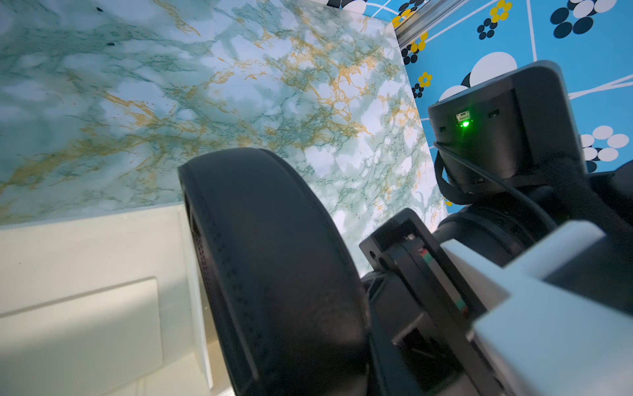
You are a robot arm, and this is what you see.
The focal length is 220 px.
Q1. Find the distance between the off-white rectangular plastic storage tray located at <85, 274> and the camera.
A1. Somewhere near 0.155 m.

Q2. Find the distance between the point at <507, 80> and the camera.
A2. Somewhere near 0.121 m.

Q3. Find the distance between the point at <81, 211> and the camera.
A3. Somewhere near 0.165 m.

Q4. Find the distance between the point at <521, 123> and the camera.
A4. Somewhere near 0.125 m.

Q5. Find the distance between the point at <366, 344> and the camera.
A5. Somewhere near 0.067 m.

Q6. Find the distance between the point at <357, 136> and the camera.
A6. Somewhere near 0.368 m.

